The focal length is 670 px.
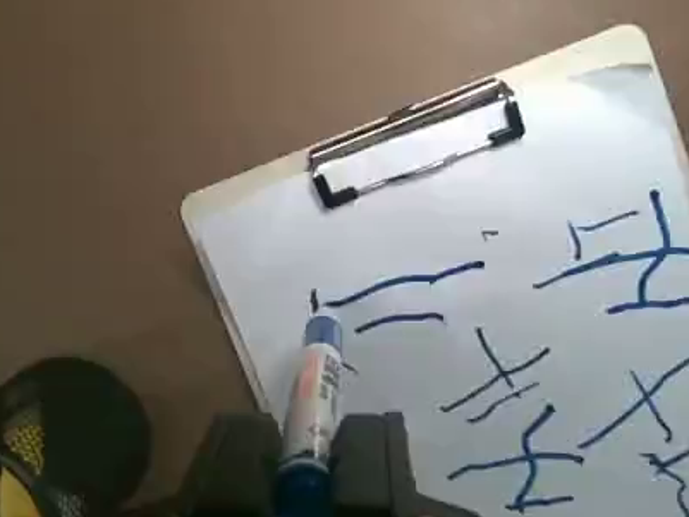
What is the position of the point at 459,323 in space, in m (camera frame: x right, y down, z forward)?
(0.053, 0.030, 0.306)

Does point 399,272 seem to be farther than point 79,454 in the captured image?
Yes

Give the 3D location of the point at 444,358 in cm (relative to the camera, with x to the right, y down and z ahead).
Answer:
(4.6, 4.6, 30.8)

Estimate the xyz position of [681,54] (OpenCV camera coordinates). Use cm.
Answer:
(14.7, -8.9, 28.5)

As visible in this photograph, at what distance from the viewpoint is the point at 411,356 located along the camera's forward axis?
1.014 feet

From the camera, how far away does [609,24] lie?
0.285 m

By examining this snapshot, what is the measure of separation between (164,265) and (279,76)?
0.338 ft

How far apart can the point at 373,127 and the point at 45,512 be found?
0.198 m

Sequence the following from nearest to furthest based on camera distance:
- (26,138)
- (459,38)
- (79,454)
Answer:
(79,454), (459,38), (26,138)

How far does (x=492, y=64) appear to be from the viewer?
0.291m

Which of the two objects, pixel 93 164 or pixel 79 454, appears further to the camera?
pixel 93 164

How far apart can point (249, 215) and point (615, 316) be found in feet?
0.567

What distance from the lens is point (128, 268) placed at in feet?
1.037

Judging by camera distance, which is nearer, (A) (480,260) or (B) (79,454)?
(B) (79,454)

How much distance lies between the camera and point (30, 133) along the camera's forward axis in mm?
311

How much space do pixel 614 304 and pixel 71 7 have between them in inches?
11.12

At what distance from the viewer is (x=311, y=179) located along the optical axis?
300mm

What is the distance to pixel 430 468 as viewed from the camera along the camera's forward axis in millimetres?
316

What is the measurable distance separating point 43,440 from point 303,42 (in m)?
0.199

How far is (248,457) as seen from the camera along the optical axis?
0.125 m

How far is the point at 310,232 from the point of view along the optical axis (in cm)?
30.4

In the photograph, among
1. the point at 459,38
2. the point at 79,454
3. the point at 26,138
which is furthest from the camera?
the point at 26,138

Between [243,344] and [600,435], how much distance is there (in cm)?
17.2
